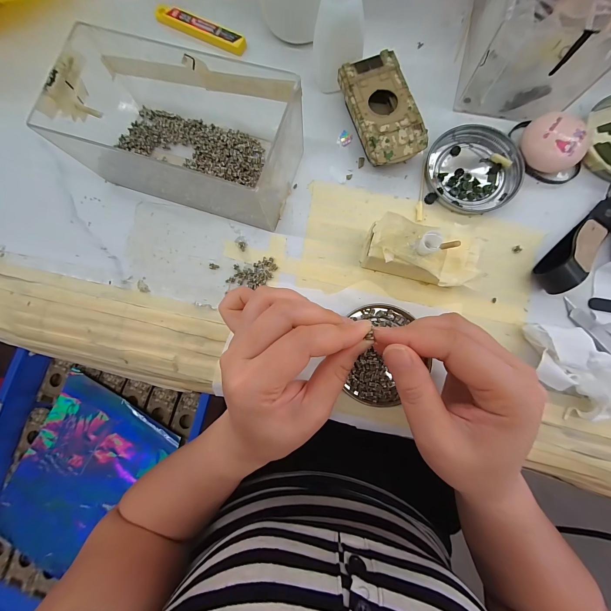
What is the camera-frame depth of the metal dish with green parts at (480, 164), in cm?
23.4
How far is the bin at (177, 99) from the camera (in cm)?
22.1
